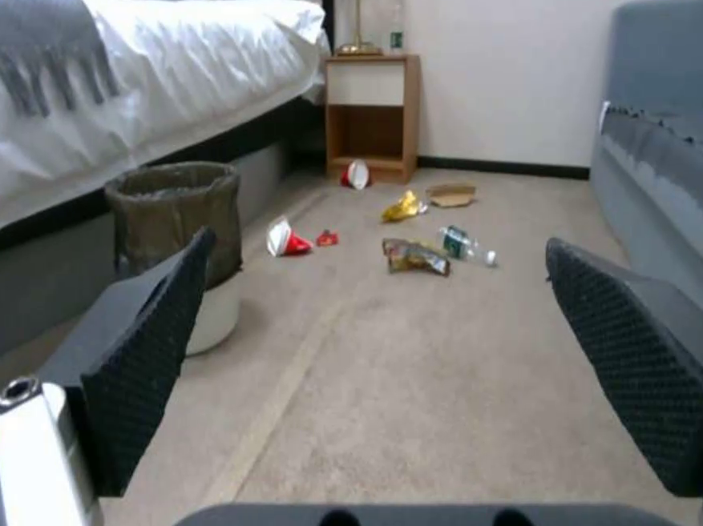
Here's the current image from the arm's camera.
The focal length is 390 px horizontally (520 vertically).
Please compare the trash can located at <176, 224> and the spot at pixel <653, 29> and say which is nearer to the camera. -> trash can located at <176, 224>
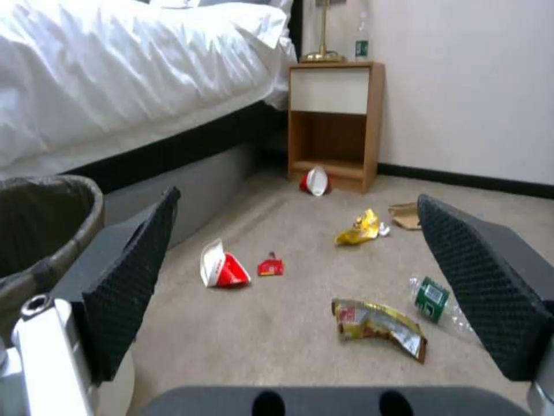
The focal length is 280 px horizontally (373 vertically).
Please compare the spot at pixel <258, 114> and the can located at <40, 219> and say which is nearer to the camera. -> can located at <40, 219>
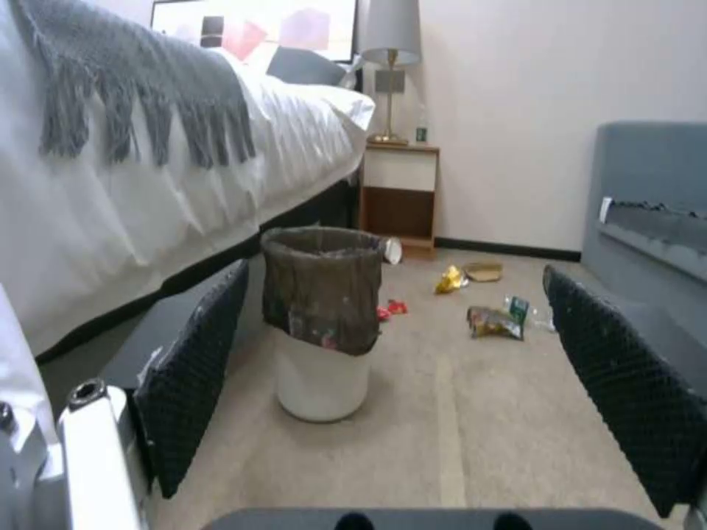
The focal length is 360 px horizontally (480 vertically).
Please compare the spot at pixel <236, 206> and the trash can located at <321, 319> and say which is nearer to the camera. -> trash can located at <321, 319>
